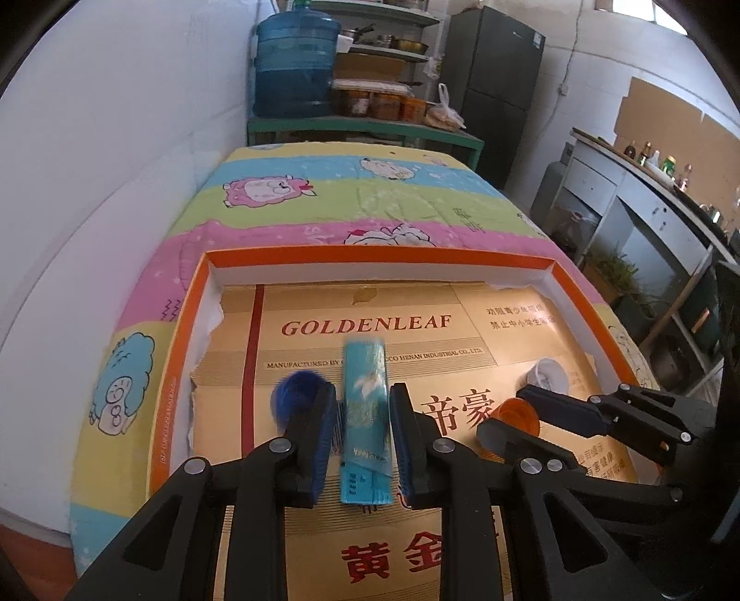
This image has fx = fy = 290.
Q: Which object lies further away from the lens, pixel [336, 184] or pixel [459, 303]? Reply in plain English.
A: Measured from the camera, the farther of pixel [336, 184] and pixel [459, 303] is pixel [336, 184].
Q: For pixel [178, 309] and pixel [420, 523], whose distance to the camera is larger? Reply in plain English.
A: Of pixel [178, 309] and pixel [420, 523], the more remote from the camera is pixel [178, 309].
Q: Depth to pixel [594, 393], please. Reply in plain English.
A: Seen from the camera, pixel [594, 393] lies at a depth of 16.4 centimetres.
